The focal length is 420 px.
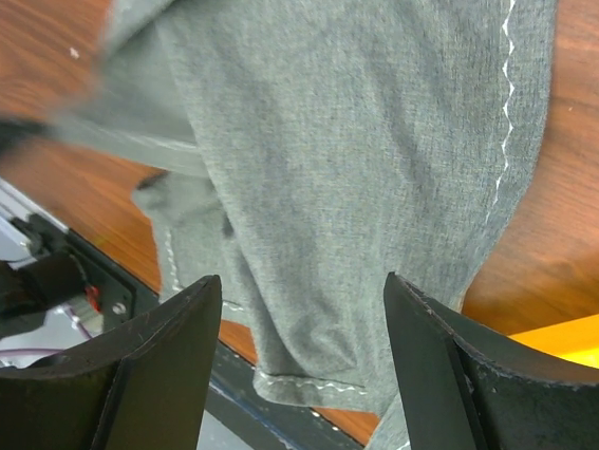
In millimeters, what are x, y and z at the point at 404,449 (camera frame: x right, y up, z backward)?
(69, -149, -270)

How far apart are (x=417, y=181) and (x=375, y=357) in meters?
0.132

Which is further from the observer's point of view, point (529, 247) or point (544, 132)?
point (529, 247)

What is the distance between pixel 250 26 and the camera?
313 millimetres

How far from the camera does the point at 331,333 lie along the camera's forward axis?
360mm

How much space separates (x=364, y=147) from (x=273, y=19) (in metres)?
0.115

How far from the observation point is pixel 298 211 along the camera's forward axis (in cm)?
34.3

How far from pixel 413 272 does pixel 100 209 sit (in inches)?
14.41

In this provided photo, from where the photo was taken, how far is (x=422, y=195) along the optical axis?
0.289m

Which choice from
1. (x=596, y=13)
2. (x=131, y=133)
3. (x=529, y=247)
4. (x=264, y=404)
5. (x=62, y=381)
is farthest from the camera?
(x=264, y=404)

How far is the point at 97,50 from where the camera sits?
1.324 ft

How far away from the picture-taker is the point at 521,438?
57mm

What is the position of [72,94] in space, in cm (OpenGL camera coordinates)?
(-24.2, 13.9, -44.4)

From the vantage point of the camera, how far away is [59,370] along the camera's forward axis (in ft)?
0.210

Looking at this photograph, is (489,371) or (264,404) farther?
(264,404)

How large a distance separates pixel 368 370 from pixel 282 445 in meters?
0.207

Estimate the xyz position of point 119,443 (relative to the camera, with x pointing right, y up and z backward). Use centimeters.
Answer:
(-3.0, -3.7, -6.9)

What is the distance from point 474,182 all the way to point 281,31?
0.173m

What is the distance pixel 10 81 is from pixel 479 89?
520 mm

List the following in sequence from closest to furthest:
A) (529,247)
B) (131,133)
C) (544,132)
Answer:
(544,132) → (529,247) → (131,133)

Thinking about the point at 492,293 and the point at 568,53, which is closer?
the point at 568,53

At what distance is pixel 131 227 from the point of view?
0.466 metres

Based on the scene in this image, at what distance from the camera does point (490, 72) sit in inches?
9.64
